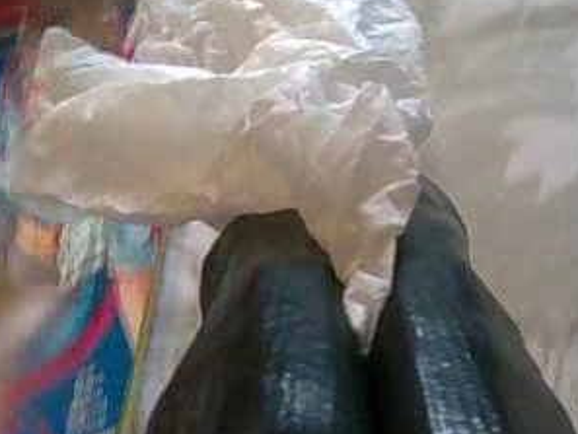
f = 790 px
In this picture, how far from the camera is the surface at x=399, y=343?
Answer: 2.3 in
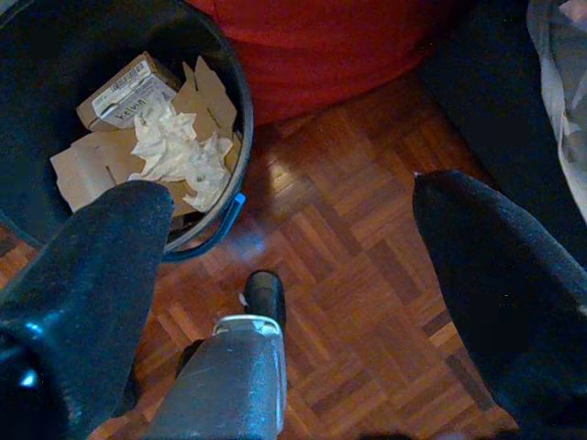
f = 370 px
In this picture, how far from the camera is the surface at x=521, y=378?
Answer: 2.5 in
